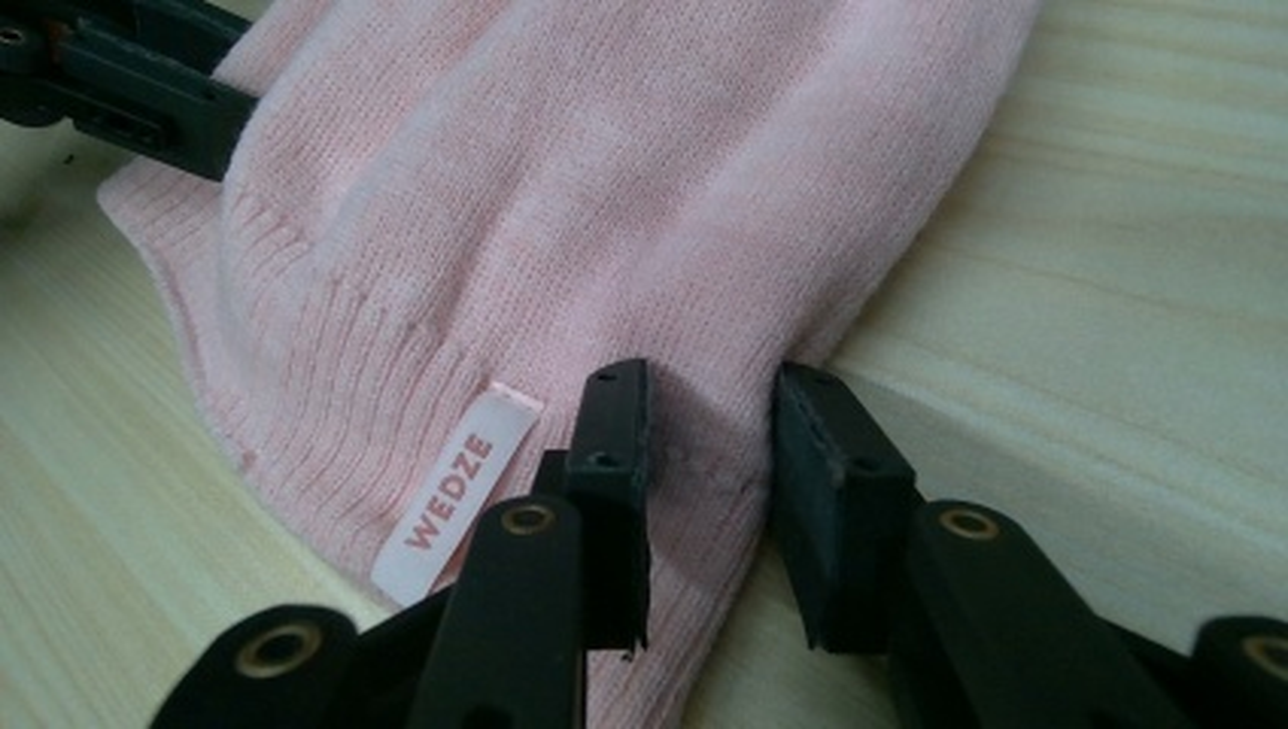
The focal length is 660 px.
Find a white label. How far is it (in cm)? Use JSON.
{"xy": [502, 414], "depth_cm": 9.5}
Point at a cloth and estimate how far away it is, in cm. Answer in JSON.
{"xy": [551, 189], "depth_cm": 11.2}
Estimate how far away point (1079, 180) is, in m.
0.110
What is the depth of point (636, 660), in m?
0.085
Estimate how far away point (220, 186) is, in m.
0.164
